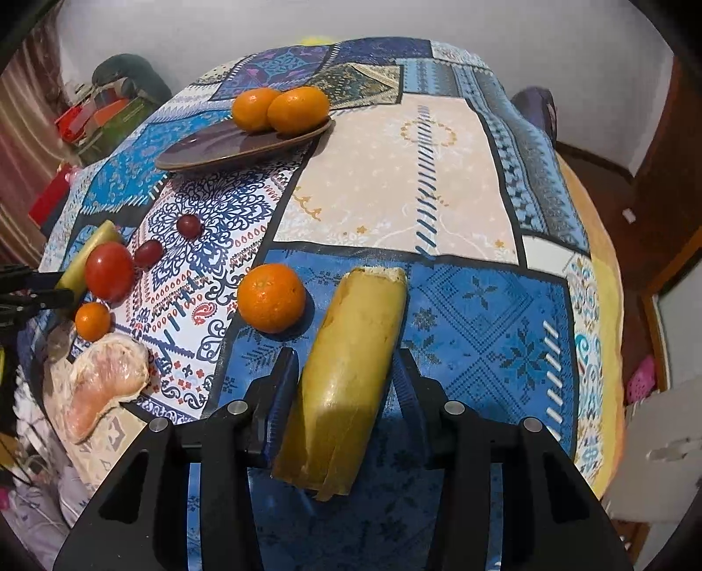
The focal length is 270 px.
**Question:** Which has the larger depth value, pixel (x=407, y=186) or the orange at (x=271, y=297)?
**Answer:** pixel (x=407, y=186)

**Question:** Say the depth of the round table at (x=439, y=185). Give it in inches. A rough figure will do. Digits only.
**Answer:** 7

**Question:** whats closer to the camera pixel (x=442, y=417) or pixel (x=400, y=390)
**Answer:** pixel (x=442, y=417)

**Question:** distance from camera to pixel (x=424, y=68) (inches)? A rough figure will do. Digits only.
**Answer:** 13

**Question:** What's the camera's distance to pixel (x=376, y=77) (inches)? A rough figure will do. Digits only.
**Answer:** 13

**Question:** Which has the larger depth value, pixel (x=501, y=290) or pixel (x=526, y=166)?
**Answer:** pixel (x=526, y=166)

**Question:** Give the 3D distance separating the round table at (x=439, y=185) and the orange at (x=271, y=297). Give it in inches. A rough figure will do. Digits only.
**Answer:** 6

